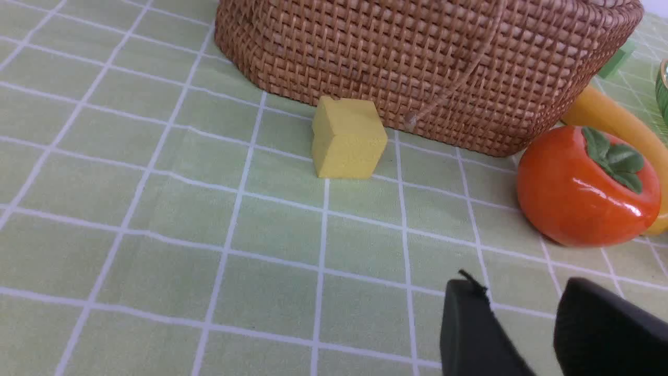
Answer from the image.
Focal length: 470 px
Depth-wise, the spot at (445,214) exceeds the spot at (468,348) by 0.212 m.
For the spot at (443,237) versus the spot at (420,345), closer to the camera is the spot at (420,345).
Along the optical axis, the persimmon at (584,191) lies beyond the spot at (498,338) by 0.179 m.
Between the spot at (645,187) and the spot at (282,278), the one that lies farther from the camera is the spot at (645,187).
